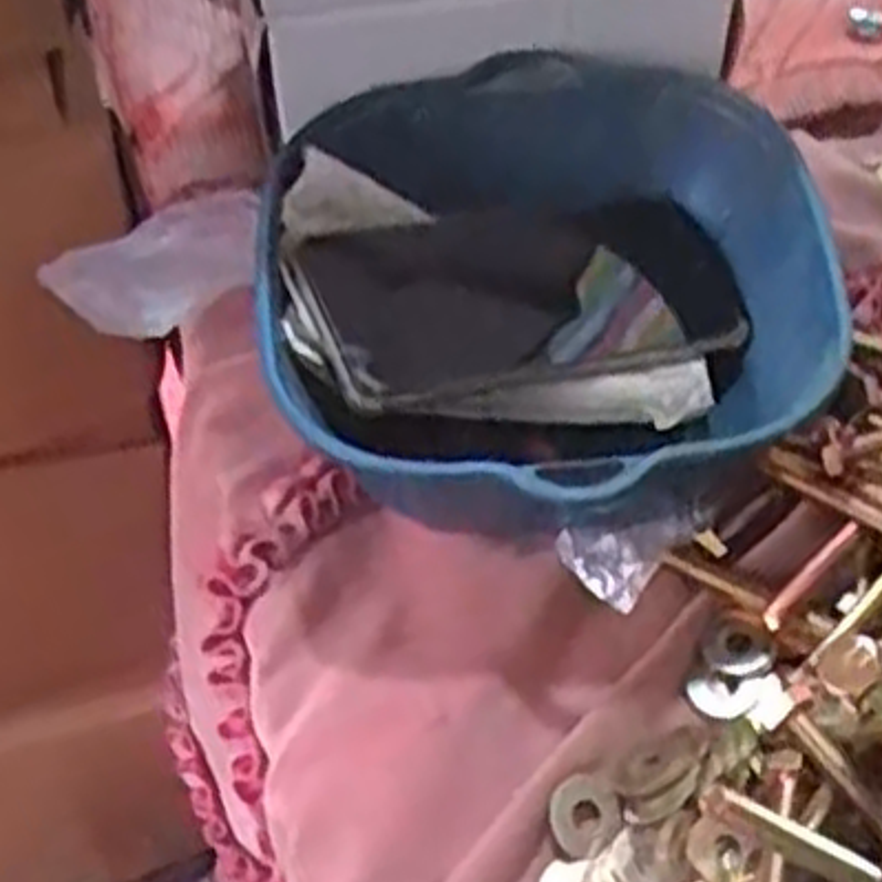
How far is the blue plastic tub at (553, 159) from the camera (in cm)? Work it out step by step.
Endpoints: (252, 300), (847, 300)
Physical span ≈ 21.3 cm
Span in pixels = 847 - 252 = 595 px
Focal length ≈ 1430 px
Distance from the camera = focal length * physical span / span in pixels = 1430 * 21.3 / 595 = 51.2 cm
